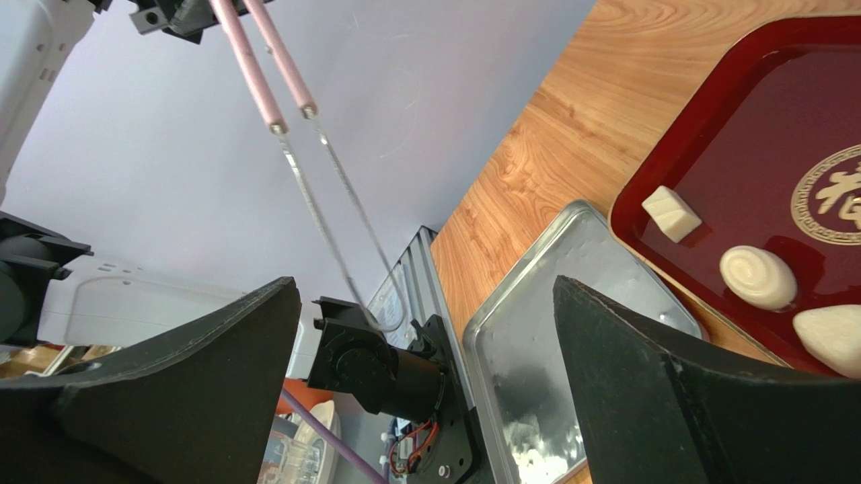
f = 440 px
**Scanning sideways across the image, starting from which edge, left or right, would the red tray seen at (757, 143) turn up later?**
left

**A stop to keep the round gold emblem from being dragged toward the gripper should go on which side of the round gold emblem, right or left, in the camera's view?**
left

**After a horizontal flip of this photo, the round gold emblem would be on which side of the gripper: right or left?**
left

